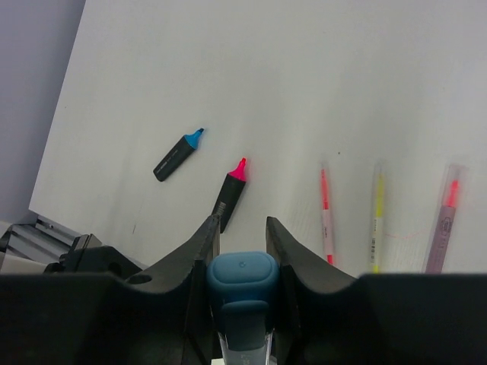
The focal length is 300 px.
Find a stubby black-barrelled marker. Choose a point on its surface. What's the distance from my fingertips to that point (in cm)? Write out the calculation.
Where the fingertips would meet: pixel (242, 224), depth ≈ 14.9 cm
Stubby black-barrelled marker: pixel (186, 146), depth ≈ 40.7 cm
Ahead = object depth - fingertip depth = 40.7 - 14.9 = 25.8 cm
Right of the fingertips ≈ -8.0 cm
Down from the fingertips ≈ -7.3 cm
Total distance = sqrt(ahead^2 + right^2 + down^2) = sqrt(25.8^2 + (-8.0)^2 + (-7.3)^2) = 28.0 cm
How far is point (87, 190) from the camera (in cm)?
50.5
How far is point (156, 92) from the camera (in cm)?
46.5
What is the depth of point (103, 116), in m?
0.51
